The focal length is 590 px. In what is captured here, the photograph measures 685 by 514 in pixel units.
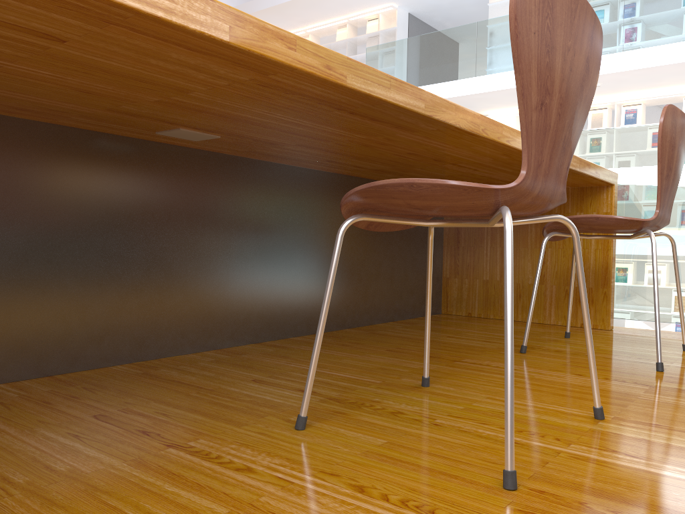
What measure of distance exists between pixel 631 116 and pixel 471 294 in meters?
6.34

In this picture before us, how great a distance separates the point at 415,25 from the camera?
10.4 m

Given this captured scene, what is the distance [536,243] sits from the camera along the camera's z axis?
8.02ft

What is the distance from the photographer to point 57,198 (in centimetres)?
132

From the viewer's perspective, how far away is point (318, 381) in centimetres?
132

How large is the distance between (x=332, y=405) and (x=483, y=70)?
7500 millimetres

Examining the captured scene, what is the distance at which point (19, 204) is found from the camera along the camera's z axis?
1.25m

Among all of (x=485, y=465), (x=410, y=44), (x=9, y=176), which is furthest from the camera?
(x=410, y=44)

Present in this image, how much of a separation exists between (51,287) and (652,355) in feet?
5.37

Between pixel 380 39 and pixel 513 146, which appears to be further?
pixel 380 39

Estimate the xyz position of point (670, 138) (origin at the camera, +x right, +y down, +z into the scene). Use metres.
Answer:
(0.87, -0.31, 1.57)

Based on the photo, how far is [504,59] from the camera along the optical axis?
7.66 meters

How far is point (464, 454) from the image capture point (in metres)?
0.87

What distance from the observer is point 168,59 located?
827 millimetres

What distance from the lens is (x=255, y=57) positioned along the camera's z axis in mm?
809

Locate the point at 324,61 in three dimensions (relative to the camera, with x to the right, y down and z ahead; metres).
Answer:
(-0.03, -0.30, 0.90)

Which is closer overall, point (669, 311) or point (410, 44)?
point (669, 311)

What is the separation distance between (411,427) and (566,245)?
161 cm

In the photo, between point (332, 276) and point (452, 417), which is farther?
point (452, 417)

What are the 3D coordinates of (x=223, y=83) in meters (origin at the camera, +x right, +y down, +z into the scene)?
(-0.19, -0.28, 0.94)

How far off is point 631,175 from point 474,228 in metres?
0.65

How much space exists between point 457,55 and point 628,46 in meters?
2.17

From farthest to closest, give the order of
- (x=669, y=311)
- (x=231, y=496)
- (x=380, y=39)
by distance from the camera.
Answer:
(x=380, y=39)
(x=669, y=311)
(x=231, y=496)
